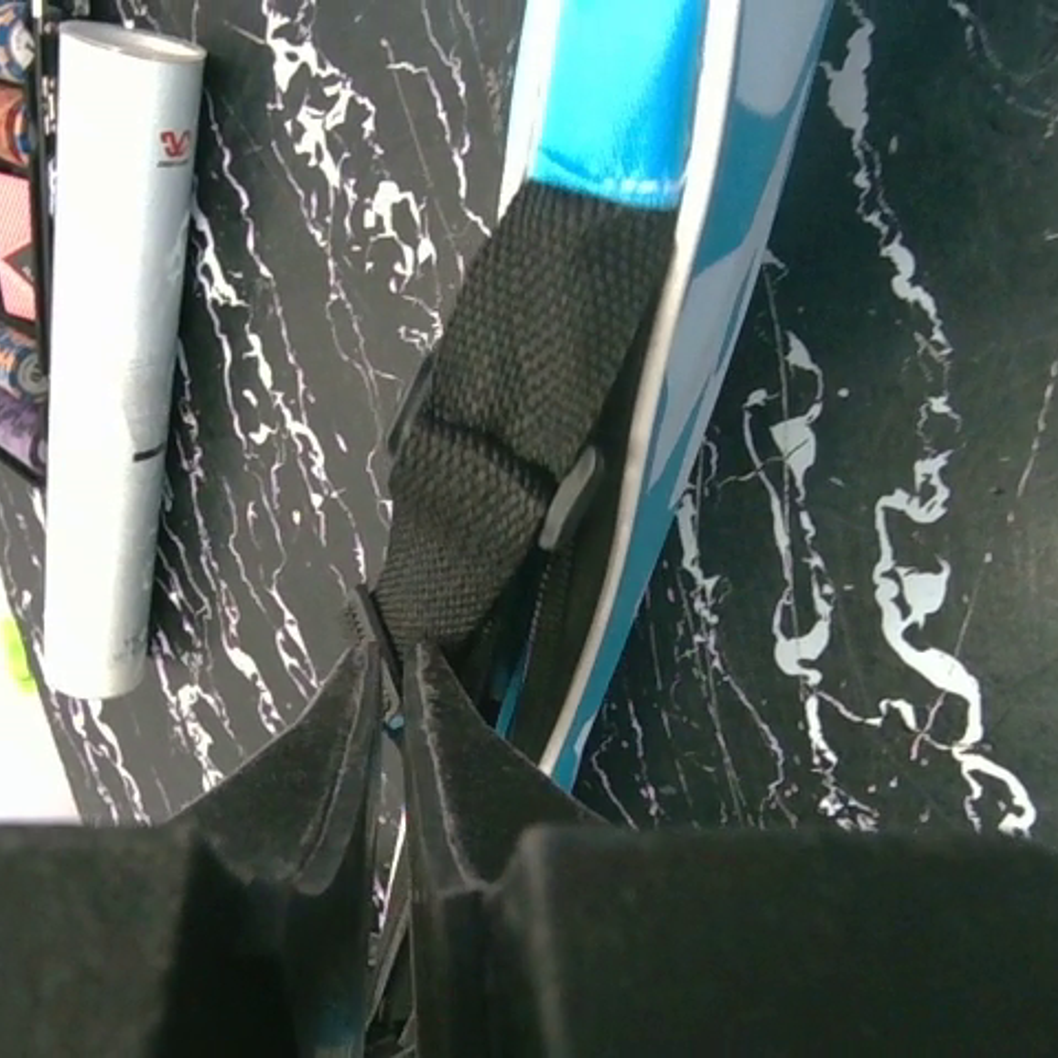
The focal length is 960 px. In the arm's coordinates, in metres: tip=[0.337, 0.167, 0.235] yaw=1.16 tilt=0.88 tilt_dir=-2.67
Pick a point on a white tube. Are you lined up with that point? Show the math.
White tube: pixel (124, 67)
Going straight down, the gripper lands at: (878, 428)
Gap right in the picture ≈ -0.319 m
Gap up in the picture ≈ 0.123 m
Picture right, in the arm's axes = (cos(yaw), sin(yaw)) = (cos(1.16), sin(1.16)) = (0.399, 0.917)
Picture up, in the arm's axes = (-sin(yaw), cos(yaw)) = (-0.917, 0.399)
Move = gap right × picture right + gap up × picture up = -0.319 × (0.399, 0.917) + 0.123 × (-0.917, 0.399) = (-0.240, -0.243) m
New position = tip + move = (0.337, 0.167) + (-0.240, -0.243) = (0.097, -0.076) m
Distance to move = √((-0.240)² + (-0.243)²) = 0.342 m
Lined up (within 0.02 m)? 0.342 ≥ 0.02, so no
